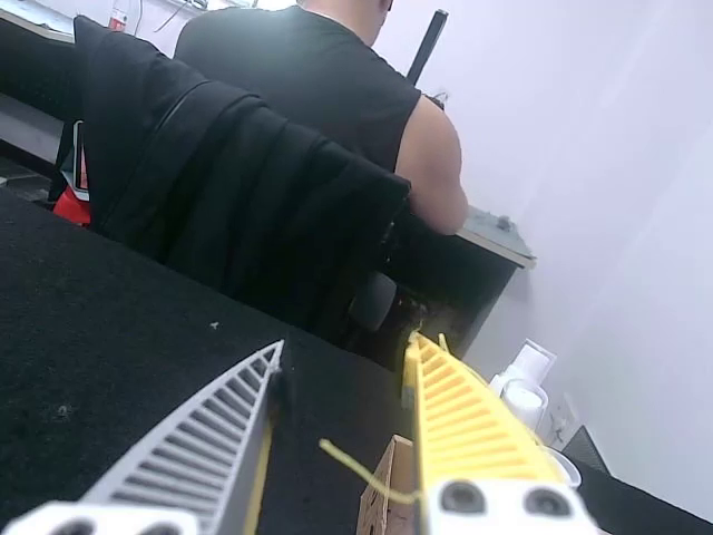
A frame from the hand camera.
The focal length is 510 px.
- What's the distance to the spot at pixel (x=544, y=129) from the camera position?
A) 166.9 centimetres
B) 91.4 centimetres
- A) 166.9 centimetres
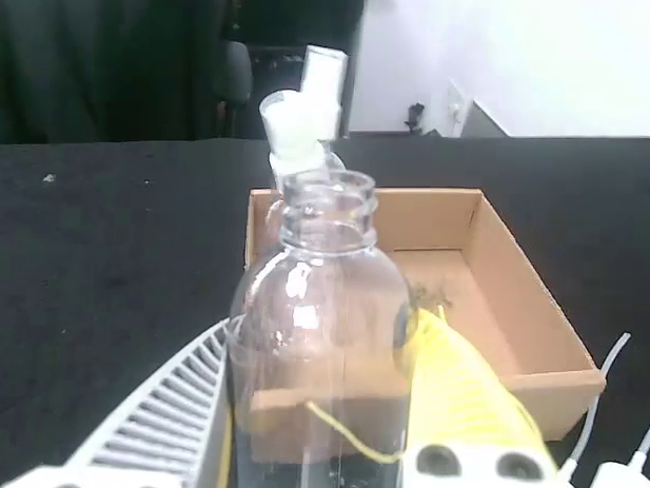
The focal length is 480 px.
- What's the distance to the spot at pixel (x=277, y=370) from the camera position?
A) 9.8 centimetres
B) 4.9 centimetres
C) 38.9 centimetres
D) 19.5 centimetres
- A) 9.8 centimetres
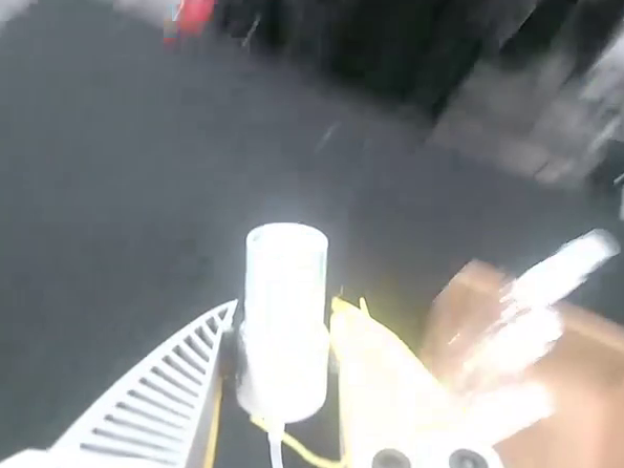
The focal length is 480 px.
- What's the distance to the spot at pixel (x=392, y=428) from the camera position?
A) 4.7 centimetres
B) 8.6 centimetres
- B) 8.6 centimetres
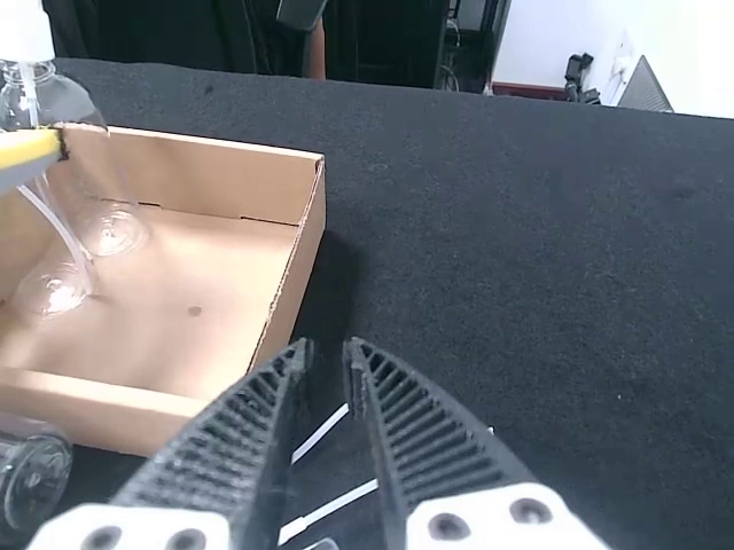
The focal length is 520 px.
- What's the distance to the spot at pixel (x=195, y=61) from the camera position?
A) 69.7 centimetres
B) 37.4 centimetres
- A) 69.7 centimetres
